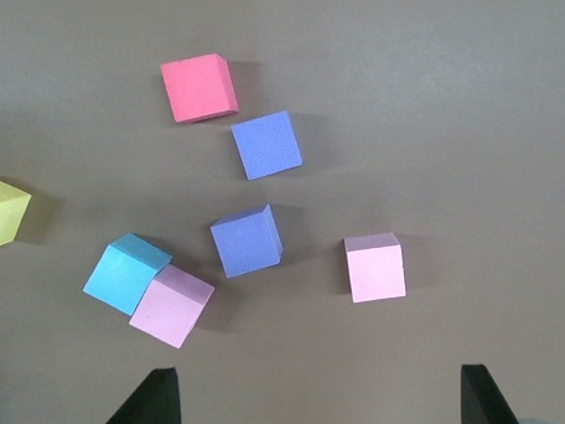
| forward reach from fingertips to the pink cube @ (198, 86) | 352 mm |
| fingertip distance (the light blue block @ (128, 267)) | 430 mm |
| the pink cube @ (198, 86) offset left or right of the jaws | Left 145 mm |
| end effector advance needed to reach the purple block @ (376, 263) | 367 mm |
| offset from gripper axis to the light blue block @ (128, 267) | Left 232 mm / down 55 mm |
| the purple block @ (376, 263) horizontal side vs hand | Right |
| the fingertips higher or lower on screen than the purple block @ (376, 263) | Lower |
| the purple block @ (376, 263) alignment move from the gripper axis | Right 40 mm / down 53 mm |
